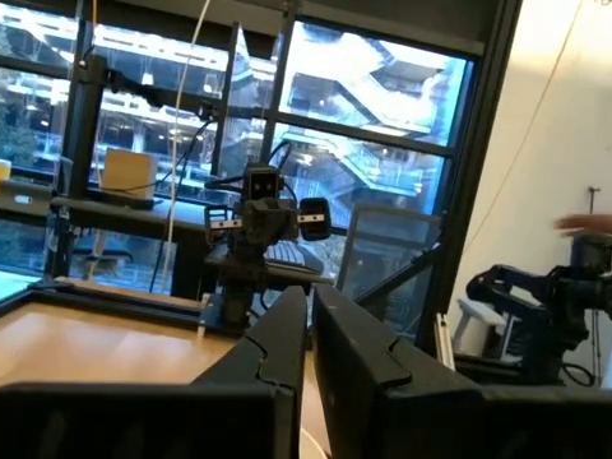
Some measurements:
Input: Is the gap between the camera and the point at column 78, row 142 smaller than 300cm? True or false?
Output: True
Input: What's the depth of the point at column 335, row 191 in this frame?
Output: I'd estimate 344.3cm.
Input: distance from camera to the point at column 49, row 93?
Output: 317.1cm, roughly.
Input: Is the camera more than 90cm away from the point at column 288, row 263? True or false?
Output: True
Input: Figure out the depth difference between the point at column 89, row 73 and the closer point at column 274, row 358
Output: It's 101.1cm farther away.
Input: Quick one: depth of the point at column 315, row 204?
Output: Close to 63.6cm.
Input: Distance of the point at column 89, row 73 relative to the point at column 335, row 191?
Output: Approximately 250.9cm.
